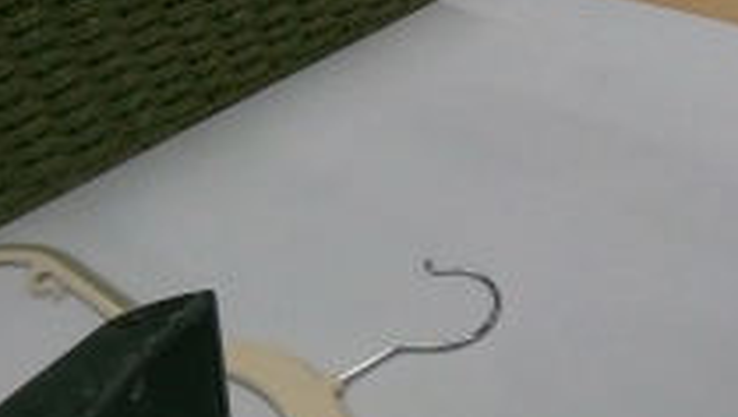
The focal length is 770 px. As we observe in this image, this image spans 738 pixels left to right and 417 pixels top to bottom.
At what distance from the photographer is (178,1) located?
0.458 meters

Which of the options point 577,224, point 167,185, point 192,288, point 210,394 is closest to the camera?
point 210,394

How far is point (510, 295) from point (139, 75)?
0.255 meters

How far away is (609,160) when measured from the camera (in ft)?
1.223

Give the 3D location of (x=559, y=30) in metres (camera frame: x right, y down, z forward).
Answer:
(0.125, -0.116, 0.496)

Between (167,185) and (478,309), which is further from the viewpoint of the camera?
(167,185)

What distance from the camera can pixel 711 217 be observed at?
322 mm

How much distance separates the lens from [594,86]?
0.431 metres

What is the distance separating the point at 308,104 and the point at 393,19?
0.110 metres

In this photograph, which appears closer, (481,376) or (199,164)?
(481,376)

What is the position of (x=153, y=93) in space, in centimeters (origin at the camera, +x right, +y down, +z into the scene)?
(-11.7, -6.3, 46.6)

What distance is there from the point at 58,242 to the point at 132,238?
1.56 inches

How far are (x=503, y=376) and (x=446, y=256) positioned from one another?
0.252 feet

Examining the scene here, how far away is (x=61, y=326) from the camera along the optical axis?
36.3 centimetres

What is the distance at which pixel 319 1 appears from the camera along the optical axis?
511mm

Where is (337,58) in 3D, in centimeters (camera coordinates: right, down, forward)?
(-1.8, -9.8, 52.6)

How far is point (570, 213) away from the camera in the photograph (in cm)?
34.6

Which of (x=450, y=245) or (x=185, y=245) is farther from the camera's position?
(x=185, y=245)

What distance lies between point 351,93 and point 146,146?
0.398 feet

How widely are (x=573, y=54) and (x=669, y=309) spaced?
225 mm

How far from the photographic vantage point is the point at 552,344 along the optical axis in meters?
0.286

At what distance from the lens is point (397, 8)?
55.0 cm

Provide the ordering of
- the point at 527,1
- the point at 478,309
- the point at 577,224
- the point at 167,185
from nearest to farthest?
the point at 478,309, the point at 577,224, the point at 167,185, the point at 527,1
